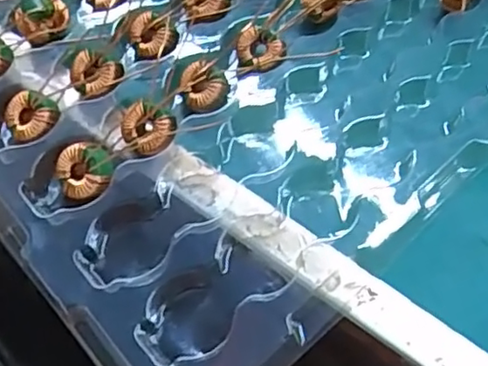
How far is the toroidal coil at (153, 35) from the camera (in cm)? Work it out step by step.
Edge pixels: (128, 35), (178, 35)
True size ≈ 2.3 cm
Size in pixels = 178 - 128 = 50 px
Focal length ≈ 620 px
Distance from the camera = focal length × true size / size in pixels = 620 × 2.3 / 50 = 28.5 cm
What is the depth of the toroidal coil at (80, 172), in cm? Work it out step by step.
Edge pixels: (82, 140), (82, 203)
True size ≈ 2.5 cm
Size in pixels = 203 - 140 = 63 px
Distance from the camera = focal length × true size / size in pixels = 620 × 2.5 / 63 = 24.6 cm
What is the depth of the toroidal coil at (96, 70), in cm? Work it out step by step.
Edge pixels: (69, 73), (124, 73)
True size ≈ 2.4 cm
Size in pixels = 124 - 69 = 55 px
Distance from the camera = focal length × true size / size in pixels = 620 × 2.4 / 55 = 27.1 cm
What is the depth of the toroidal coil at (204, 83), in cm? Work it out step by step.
Edge pixels: (202, 58), (202, 113)
True size ≈ 2.4 cm
Size in pixels = 113 - 58 = 55 px
Distance from the camera = focal length × true size / size in pixels = 620 × 2.4 / 55 = 27.1 cm
